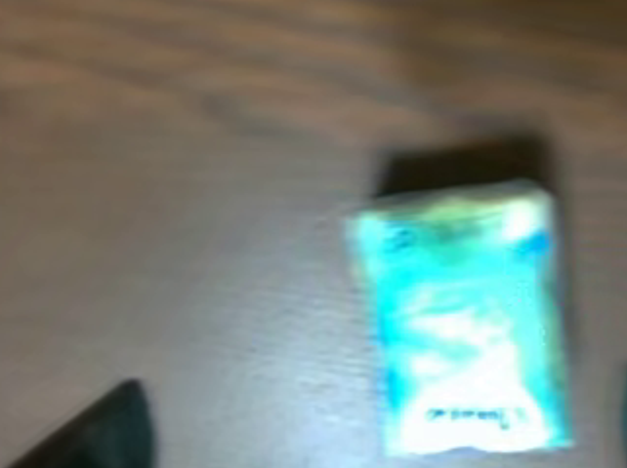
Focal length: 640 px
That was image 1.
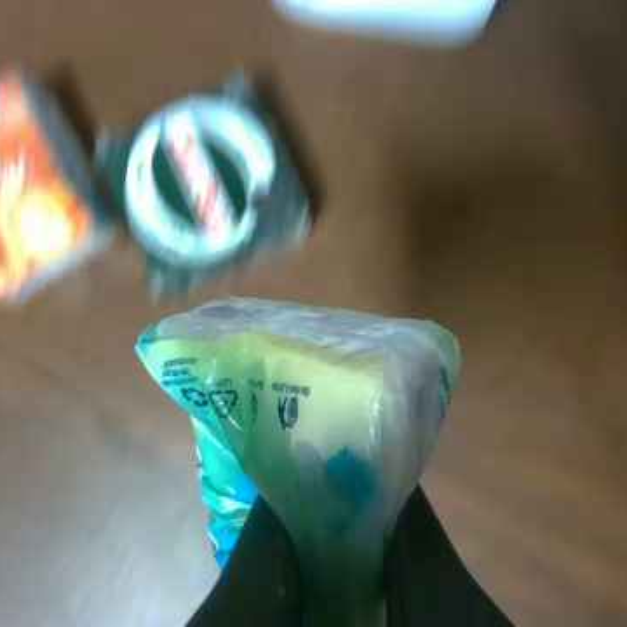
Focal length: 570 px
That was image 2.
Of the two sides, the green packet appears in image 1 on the right.
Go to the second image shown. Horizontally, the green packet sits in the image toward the left.
